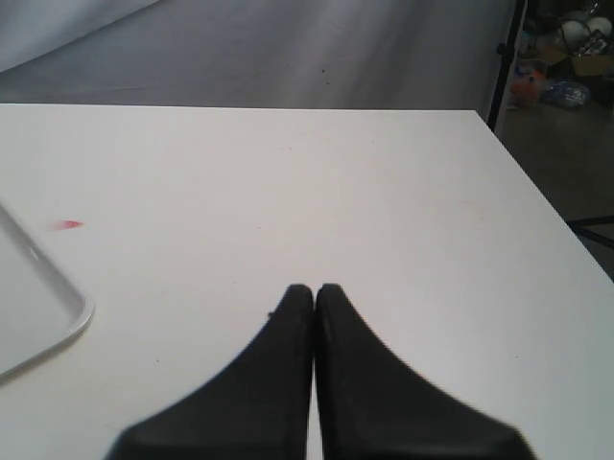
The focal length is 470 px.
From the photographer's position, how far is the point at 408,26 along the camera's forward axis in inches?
48.13

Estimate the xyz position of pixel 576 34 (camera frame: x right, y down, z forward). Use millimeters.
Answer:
(1487, -986, 2631)

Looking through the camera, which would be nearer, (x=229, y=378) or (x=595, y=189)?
(x=229, y=378)

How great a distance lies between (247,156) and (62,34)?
0.92 metres

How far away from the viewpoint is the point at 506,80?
1.12 meters

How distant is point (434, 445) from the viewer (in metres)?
0.05

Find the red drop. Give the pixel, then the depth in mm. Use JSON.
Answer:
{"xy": [67, 224], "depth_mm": 473}

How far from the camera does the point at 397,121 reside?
722 mm

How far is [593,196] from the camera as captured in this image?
1.89 meters

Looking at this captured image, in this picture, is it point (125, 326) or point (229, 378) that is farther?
point (125, 326)

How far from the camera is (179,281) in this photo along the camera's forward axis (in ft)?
1.36

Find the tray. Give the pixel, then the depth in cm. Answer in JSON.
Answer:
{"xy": [38, 308], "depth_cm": 37.9}

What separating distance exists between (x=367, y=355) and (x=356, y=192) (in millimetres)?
470

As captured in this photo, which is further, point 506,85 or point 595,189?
point 595,189

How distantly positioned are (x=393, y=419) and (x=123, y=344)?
33.9 centimetres

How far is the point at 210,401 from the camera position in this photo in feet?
0.21

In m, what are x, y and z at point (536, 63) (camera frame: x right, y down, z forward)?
(1.258, -0.814, 2.607)

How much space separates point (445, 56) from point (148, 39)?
2.581ft

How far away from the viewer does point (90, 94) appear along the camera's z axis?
134.8cm
